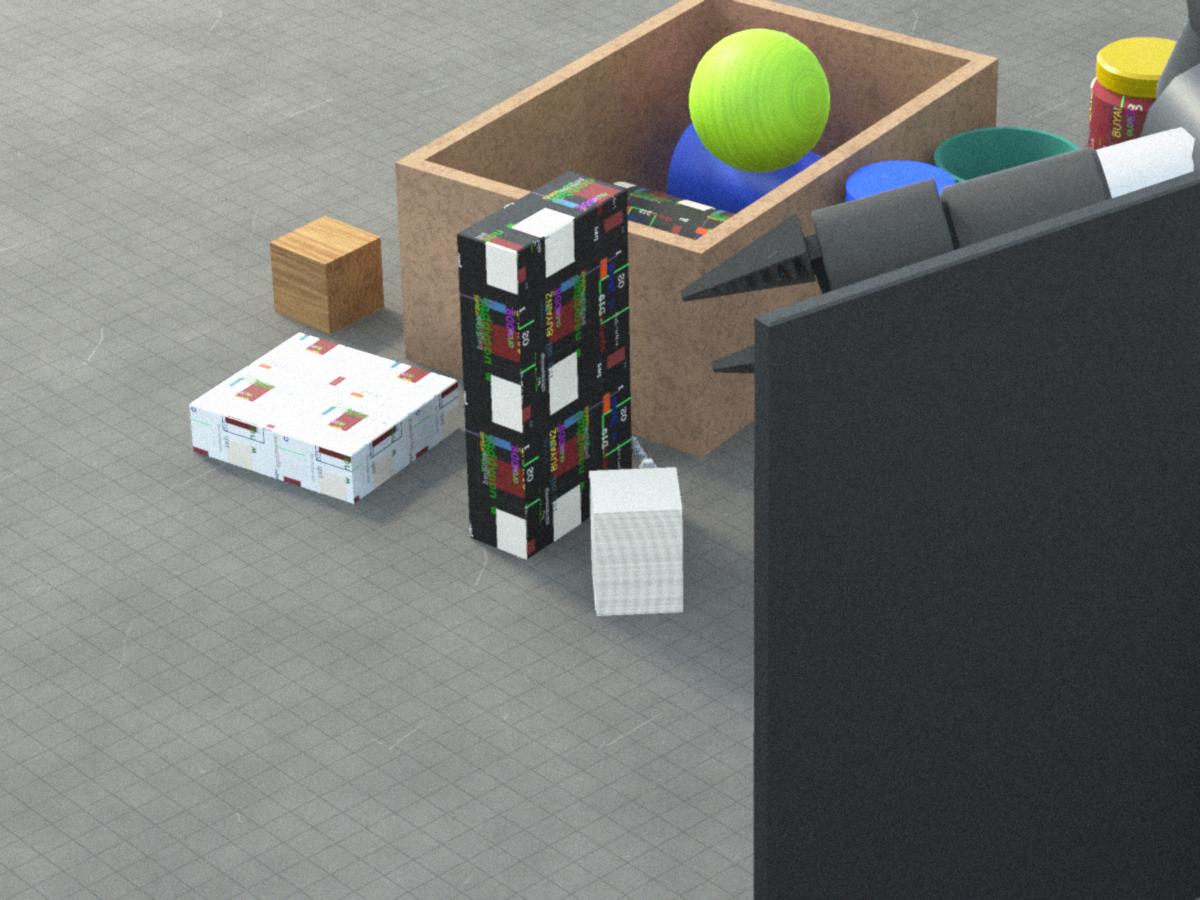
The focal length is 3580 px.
**Tell me how far into the scene the bolt at pixel <641, 455> sits, measured from the camera. Answer in a sentence.**
From the viewpoint of this photo, the bolt at pixel <641, 455> is 1.88 meters away.

**Depth estimate for the cube at pixel <327, 274>, please. Answer in a sentence.**
The cube at pixel <327, 274> has a depth from the camera of 2.00 meters.

**Distance between the box at pixel <325, 417> and the cube at pixel <327, 274> please
Answer in a sentence.**
The 3D distance between the box at pixel <325, 417> and the cube at pixel <327, 274> comes to 0.15 meters.

**What distance is the box at pixel <325, 417> from the camera at? Answer in a sentence.**
The box at pixel <325, 417> lies at roughly 1.87 meters from the camera.

**Please identify which of the spot at <395, 157> and the spot at <1185, 893> is nearest the camera. Answer in a sentence.**
The nearer to the camera, of the spot at <395, 157> and the spot at <1185, 893>, is the spot at <1185, 893>.

**Report the depth value at the spot at <534, 529>. Answer in a sentence.**
The distance between the lens and the spot at <534, 529> is 1.79 meters.

**Which one is closer to the lens, the spot at <1077, 44> or the spot at <1111, 420>, in this image? Answer in a sentence.**
Of the spot at <1077, 44> and the spot at <1111, 420>, the lower depth value goes to the spot at <1111, 420>.

**what is distance of the spot at <534, 605> to the camera
Answer in a sentence.**
The spot at <534, 605> appears at a camera distance of 1.76 meters.

